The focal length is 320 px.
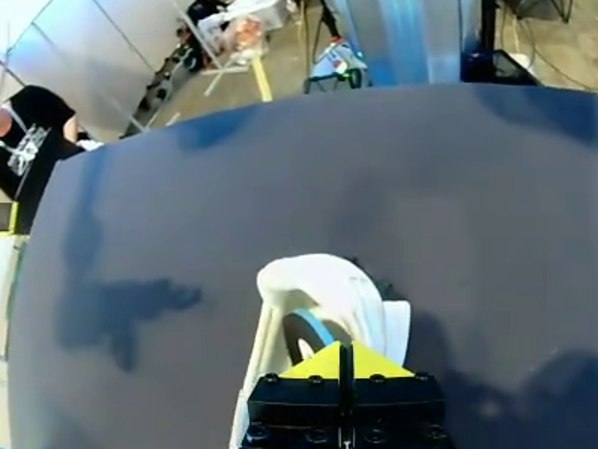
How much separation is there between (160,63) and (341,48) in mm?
1913

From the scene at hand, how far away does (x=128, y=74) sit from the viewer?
1.958 meters

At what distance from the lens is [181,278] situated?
0.337 meters

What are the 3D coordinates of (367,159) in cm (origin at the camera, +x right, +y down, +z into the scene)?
(6.6, -6.3, 30.1)

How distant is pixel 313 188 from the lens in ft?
1.027

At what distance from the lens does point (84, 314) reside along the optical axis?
0.394m

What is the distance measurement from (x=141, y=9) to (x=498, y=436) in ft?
9.265

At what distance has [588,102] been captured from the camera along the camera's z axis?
221mm

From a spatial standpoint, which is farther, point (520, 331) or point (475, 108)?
point (475, 108)

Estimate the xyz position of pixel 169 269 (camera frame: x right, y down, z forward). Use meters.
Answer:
(-0.154, 0.052, 0.350)

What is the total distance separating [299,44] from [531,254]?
6.366 feet

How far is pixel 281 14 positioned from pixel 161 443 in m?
2.290

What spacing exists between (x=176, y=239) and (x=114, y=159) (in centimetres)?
28.8

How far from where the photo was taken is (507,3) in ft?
4.352

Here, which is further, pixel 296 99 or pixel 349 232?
pixel 296 99

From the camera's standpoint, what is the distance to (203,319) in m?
0.305

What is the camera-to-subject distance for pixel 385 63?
0.623 m

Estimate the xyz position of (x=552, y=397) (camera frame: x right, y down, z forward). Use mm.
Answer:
(184, 135, 156)

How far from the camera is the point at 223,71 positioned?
6.362ft

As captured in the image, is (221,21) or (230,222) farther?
(221,21)

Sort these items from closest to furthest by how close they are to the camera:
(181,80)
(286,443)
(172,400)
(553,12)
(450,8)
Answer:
1. (286,443)
2. (172,400)
3. (450,8)
4. (553,12)
5. (181,80)

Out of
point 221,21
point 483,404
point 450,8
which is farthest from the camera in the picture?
point 221,21

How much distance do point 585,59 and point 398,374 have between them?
195.2 cm
